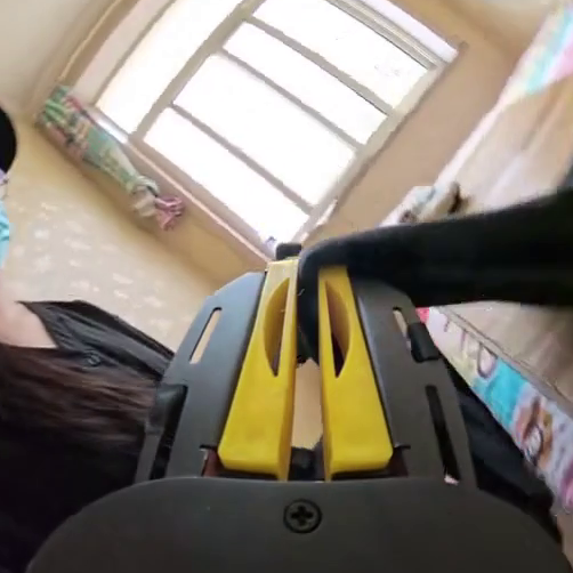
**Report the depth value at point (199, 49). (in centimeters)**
178.4

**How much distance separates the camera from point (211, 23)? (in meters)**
1.726

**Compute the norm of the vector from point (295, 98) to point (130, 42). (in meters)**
1.327

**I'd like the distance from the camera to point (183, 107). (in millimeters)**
1897

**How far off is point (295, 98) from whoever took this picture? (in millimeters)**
1801

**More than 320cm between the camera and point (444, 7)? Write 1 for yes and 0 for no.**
0

